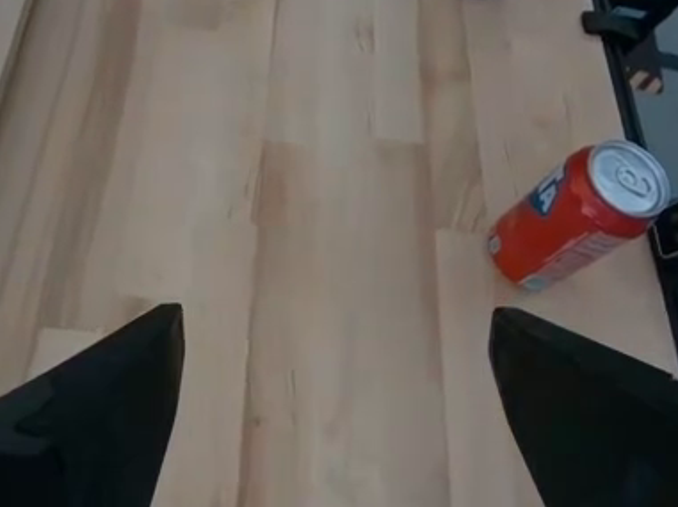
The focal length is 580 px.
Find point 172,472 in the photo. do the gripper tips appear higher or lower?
In the photo, the gripper tips appear higher than point 172,472.
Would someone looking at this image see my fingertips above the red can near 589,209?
No.
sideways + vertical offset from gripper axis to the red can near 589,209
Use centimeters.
Move the gripper 16.6 cm right and 4.7 cm down.
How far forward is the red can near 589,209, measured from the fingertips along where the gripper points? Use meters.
Something like 0.239 m.
